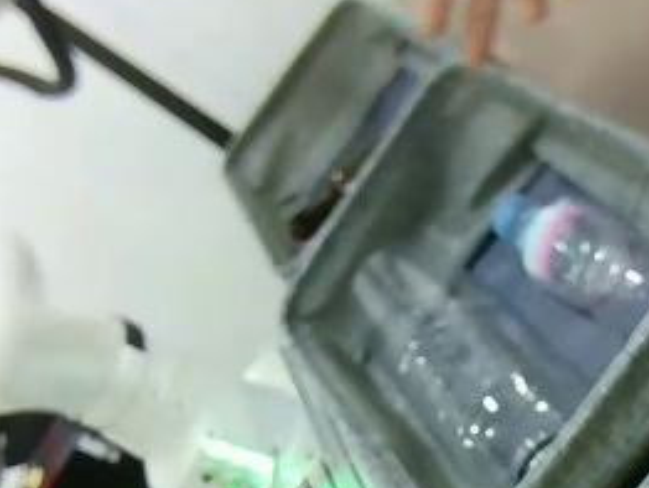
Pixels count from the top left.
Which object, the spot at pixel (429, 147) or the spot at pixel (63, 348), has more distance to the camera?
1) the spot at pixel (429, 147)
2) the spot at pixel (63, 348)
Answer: 2
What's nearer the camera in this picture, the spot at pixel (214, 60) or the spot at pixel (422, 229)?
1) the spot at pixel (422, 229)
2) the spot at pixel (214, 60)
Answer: 1
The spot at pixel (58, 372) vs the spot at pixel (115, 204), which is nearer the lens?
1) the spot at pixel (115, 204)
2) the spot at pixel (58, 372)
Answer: 2
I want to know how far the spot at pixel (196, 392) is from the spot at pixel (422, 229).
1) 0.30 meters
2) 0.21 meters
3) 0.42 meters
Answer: 3
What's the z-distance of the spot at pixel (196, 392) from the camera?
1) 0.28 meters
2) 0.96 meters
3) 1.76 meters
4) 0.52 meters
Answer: 2
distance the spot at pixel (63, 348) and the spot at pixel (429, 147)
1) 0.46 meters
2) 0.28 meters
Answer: 1
